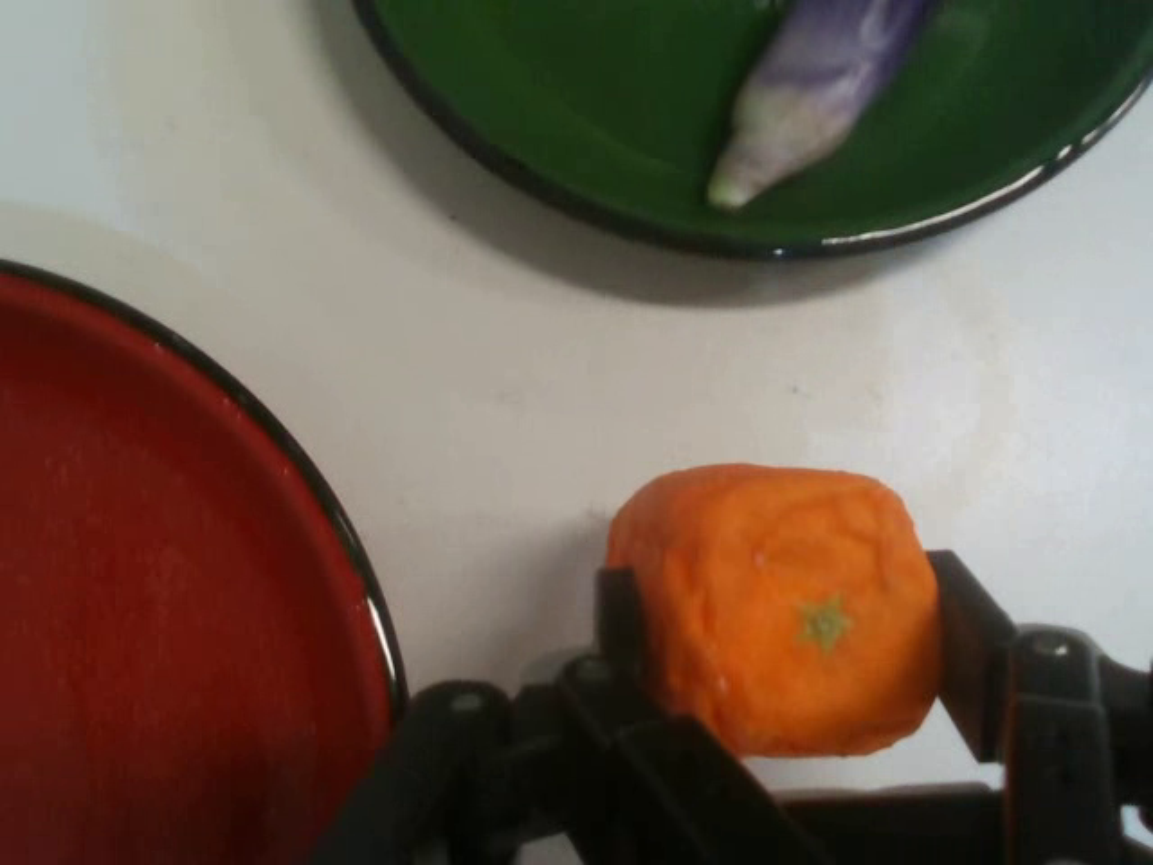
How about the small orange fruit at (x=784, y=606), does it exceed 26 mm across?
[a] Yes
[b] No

[a] Yes

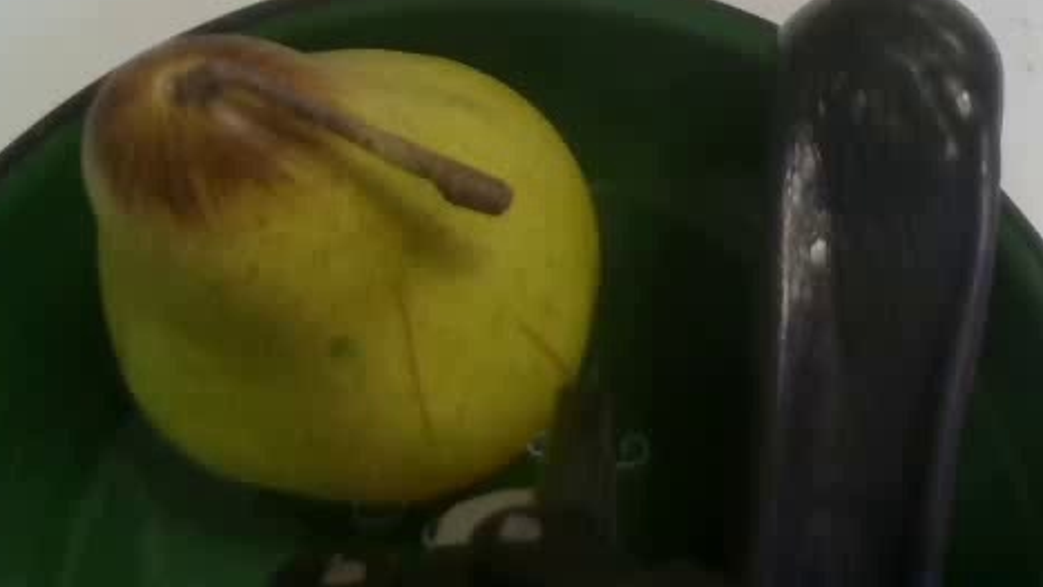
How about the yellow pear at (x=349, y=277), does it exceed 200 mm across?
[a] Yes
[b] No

[b] No

